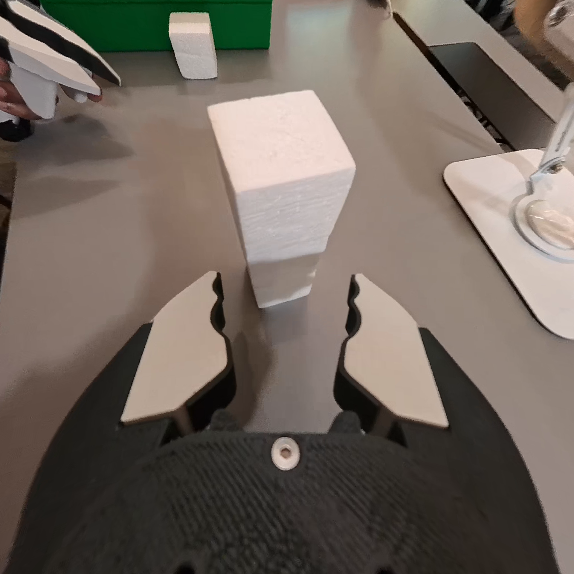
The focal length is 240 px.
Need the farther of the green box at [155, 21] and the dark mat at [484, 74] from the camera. dark mat
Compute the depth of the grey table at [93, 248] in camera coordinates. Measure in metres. 0.233
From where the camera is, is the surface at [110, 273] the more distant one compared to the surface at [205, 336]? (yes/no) Yes.
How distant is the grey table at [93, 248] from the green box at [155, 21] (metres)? 0.337
